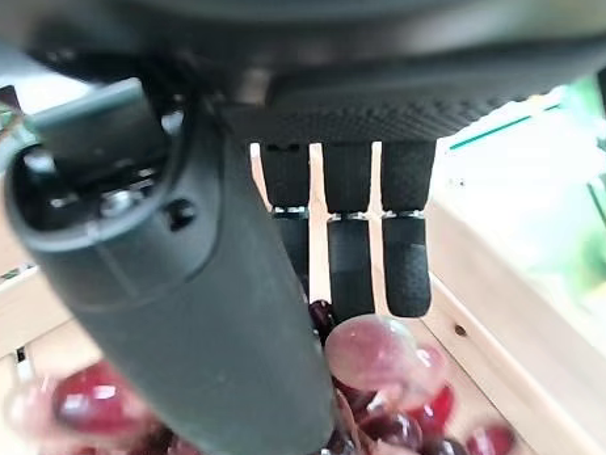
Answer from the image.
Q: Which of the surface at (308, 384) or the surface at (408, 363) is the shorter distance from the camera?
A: surface at (308, 384)
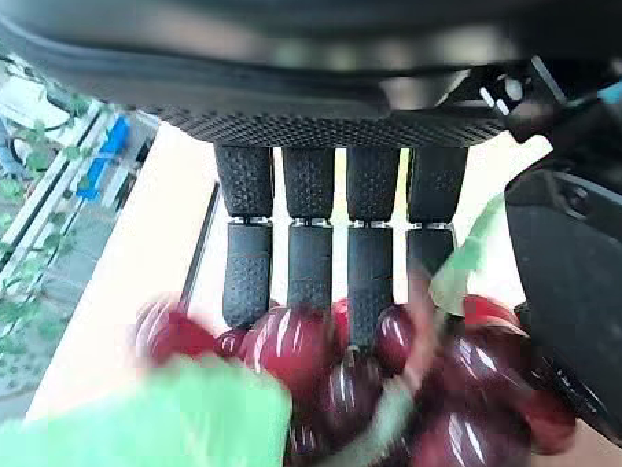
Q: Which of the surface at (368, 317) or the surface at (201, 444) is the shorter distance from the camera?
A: surface at (201, 444)
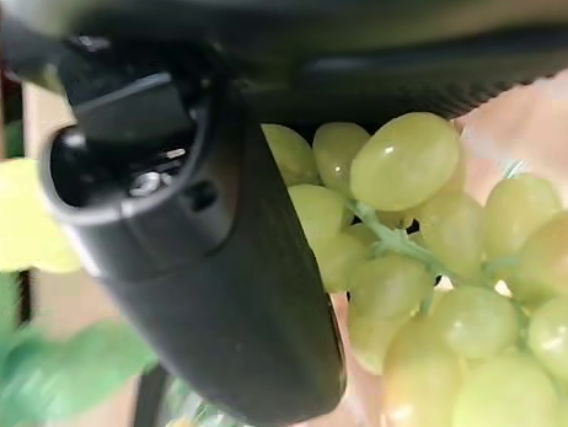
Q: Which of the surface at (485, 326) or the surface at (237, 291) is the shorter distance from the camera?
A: surface at (237, 291)
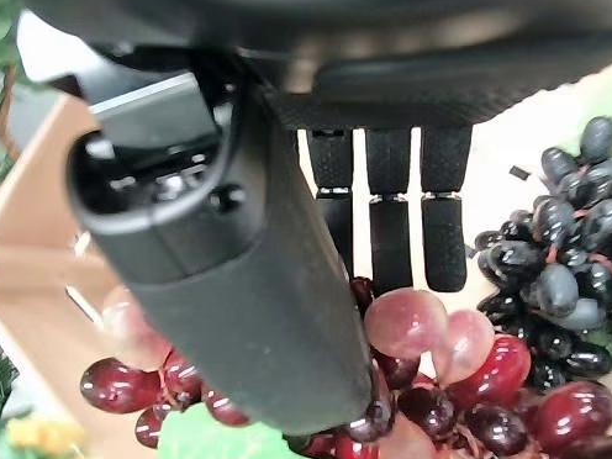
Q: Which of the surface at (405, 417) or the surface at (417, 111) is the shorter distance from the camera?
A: surface at (417, 111)
